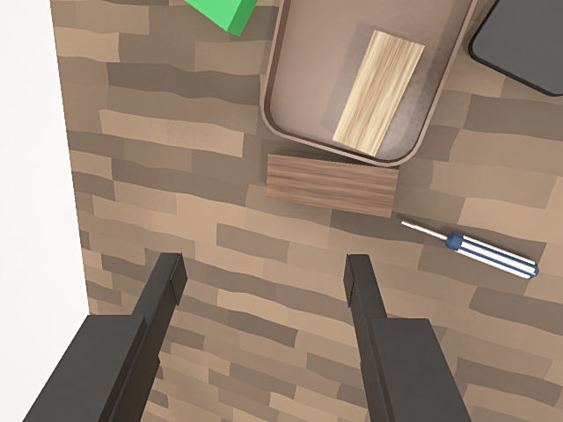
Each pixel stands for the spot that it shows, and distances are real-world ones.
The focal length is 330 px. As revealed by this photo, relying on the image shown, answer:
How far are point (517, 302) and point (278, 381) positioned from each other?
0.252 metres

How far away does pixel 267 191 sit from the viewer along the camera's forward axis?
11.20 inches

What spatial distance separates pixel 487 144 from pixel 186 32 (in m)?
0.259

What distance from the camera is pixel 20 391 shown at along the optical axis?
6.465 ft

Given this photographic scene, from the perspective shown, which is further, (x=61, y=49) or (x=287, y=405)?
(x=287, y=405)

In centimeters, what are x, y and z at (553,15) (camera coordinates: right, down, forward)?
(16.6, -11.9, 20.4)

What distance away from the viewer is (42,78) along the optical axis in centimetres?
121.1

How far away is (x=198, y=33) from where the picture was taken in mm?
286

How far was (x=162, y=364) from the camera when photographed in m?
0.435

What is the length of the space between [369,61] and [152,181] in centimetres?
24.0

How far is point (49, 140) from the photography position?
1.292 meters

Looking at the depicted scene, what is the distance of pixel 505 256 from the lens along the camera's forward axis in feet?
0.824

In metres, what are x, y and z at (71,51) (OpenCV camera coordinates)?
(-0.208, -0.159, 0.333)

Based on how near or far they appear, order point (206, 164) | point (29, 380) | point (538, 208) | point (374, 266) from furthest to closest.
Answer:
point (29, 380), point (206, 164), point (374, 266), point (538, 208)

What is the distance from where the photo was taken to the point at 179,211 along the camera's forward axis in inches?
13.79

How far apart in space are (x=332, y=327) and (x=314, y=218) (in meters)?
0.115

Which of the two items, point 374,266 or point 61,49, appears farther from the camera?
point 61,49
